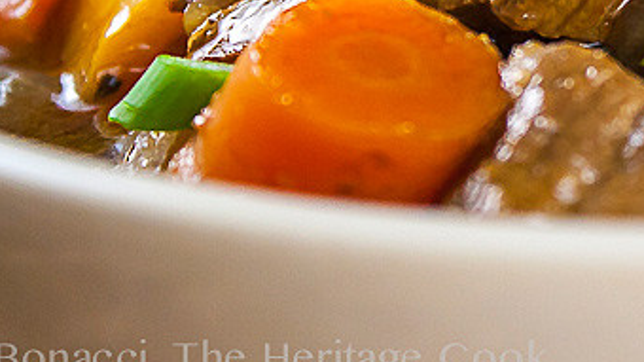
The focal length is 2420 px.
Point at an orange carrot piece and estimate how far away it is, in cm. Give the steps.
Location: (353, 103)
Opposite edges: (197, 129), (497, 76)
Size in pixels = sqrt((497 - 197)**2 + (129 - 76)**2) = 305 px
Actual size ~ 2.4 cm
Distance from the camera = focal length * actual size / size in pixels = 2420 * 2.4 / 305 = 19.0 cm
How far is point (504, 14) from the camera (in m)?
0.213
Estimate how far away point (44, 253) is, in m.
0.171
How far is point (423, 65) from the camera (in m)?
0.198
